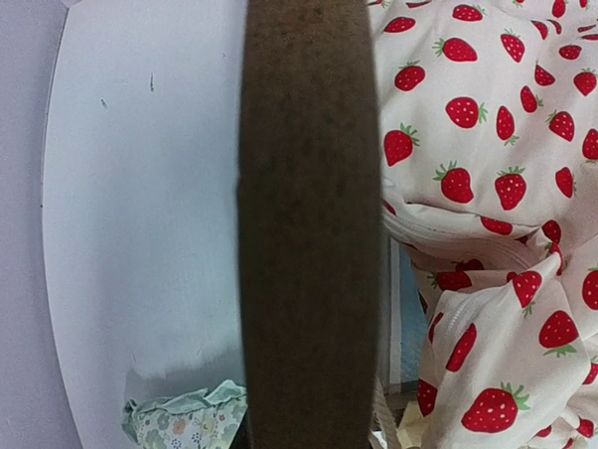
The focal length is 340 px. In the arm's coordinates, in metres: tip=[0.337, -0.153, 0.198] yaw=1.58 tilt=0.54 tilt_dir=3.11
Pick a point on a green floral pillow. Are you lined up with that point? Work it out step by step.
Green floral pillow: pixel (184, 432)
Going straight down, the gripper lands at: (303, 315)
Error right in the image ≈ -0.100 m
Error up in the image ≈ -0.100 m
Image right, in the arm's axes = (cos(yaw), sin(yaw)) = (cos(1.58), sin(1.58)) = (-0.009, 1.000)
Image up, in the arm's axes = (-sin(yaw), cos(yaw)) = (-1.000, -0.009)
Move = error right × image right + error up × image up = -0.100 × (-0.009, 1.000) + (-0.100) × (-1.000, -0.009) = (0.101, -0.099) m
New position = tip + move = (0.337, -0.153) + (0.101, -0.099) = (0.438, -0.252) m
Distance to move = √(0.101² + (-0.099)²) = 0.141 m
Lined up (within 0.02 m)? 0.141 ≥ 0.02, so no
